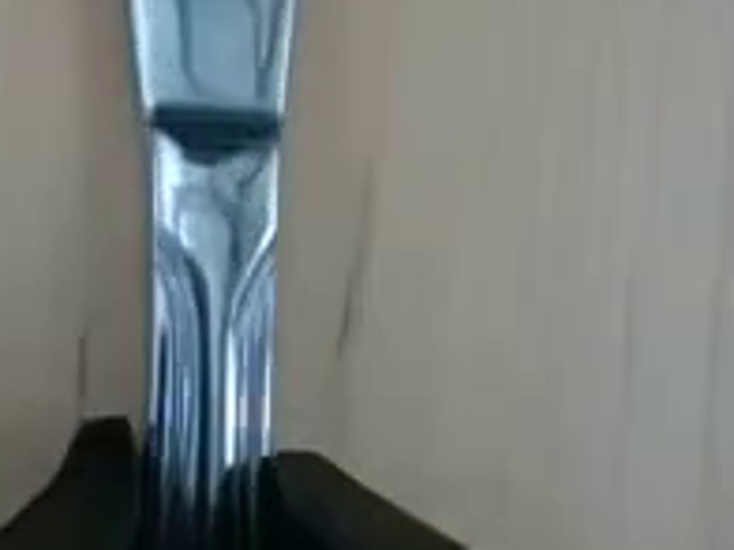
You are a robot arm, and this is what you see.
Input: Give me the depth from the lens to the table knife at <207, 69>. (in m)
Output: The table knife at <207, 69> sits about 0.093 m away.
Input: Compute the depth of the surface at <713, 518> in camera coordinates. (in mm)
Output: Roughly 104 mm.
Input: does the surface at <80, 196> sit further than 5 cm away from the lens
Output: yes
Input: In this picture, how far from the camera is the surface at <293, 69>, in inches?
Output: I'd estimate 3.8 in.
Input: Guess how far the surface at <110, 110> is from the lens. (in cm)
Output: I'd say 9.3 cm.
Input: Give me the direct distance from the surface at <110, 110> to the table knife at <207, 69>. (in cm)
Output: It's about 0.8 cm.
